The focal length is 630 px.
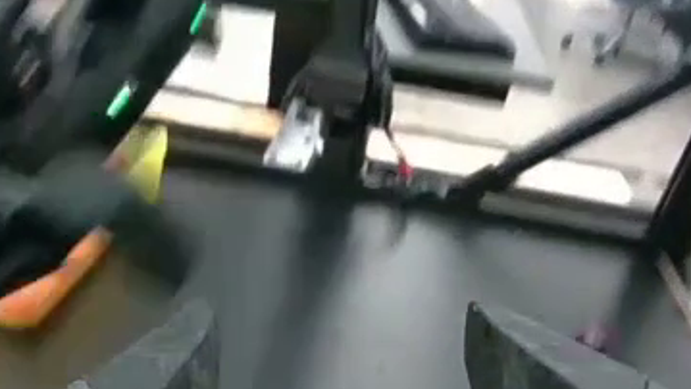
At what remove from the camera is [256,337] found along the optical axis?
47.9 cm

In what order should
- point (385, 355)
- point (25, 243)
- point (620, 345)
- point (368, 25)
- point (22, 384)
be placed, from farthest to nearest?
1. point (368, 25)
2. point (620, 345)
3. point (385, 355)
4. point (22, 384)
5. point (25, 243)

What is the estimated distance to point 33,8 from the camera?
22.8 centimetres

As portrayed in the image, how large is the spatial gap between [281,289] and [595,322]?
27.8 cm

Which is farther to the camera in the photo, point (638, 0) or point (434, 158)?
point (638, 0)

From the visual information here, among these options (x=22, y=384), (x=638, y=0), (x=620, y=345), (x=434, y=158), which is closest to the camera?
(x=22, y=384)

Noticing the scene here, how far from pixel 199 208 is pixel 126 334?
18.6 cm

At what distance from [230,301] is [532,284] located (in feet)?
0.938

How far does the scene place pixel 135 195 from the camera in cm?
20.1

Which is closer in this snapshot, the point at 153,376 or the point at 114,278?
the point at 153,376

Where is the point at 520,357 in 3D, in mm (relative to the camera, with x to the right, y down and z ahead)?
(23, 22, 86)

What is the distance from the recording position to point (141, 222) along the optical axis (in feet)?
0.666

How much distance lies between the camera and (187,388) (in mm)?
81

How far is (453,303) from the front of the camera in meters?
0.556

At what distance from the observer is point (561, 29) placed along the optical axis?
442.6cm

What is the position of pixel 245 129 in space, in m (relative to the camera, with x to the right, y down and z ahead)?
(-0.126, -0.080, 0.772)

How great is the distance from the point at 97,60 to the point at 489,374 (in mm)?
216

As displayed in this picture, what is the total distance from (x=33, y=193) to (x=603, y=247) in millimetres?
603

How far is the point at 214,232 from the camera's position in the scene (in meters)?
0.590

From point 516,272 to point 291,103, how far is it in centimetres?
38.4

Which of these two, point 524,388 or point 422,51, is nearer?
point 524,388

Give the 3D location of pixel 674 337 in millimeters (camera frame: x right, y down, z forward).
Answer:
(286, 126, 566)

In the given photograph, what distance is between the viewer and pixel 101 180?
0.677ft
